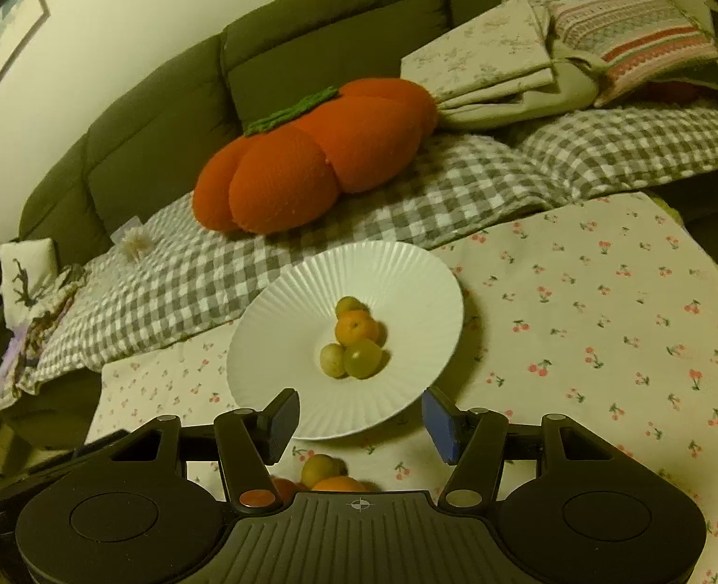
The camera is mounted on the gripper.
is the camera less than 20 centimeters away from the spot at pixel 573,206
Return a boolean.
false
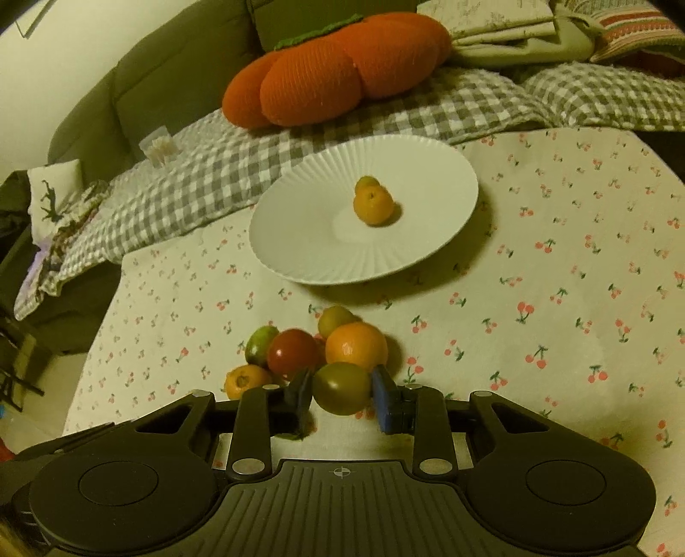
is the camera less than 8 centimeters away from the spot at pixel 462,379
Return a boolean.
false
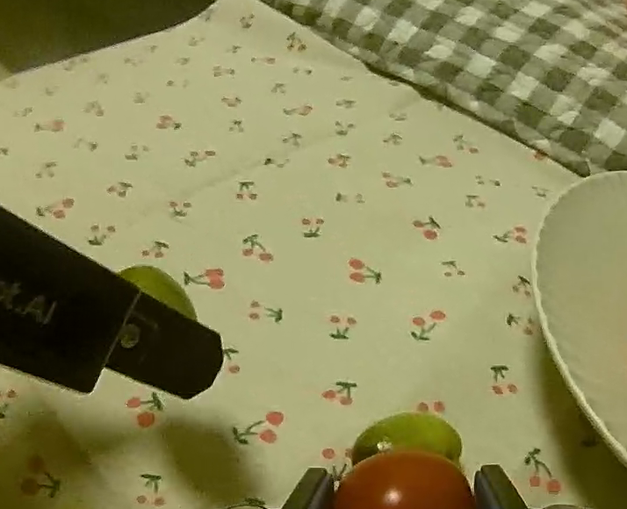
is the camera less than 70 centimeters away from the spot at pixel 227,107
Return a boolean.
true
